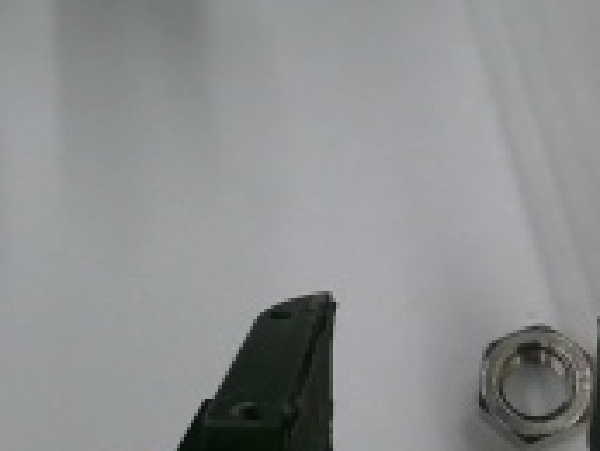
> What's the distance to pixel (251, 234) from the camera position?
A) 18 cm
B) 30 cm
A
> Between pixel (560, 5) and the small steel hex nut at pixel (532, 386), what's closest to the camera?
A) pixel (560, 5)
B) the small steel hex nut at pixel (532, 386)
B
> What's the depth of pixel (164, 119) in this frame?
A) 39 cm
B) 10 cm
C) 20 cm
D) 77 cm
C
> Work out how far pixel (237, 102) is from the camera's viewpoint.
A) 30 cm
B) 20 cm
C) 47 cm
B
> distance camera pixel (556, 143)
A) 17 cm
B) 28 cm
A
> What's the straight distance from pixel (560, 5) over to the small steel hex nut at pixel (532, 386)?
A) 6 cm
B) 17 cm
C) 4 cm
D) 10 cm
D
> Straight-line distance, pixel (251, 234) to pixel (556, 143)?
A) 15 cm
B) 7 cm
B
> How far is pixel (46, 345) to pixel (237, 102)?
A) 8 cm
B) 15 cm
A
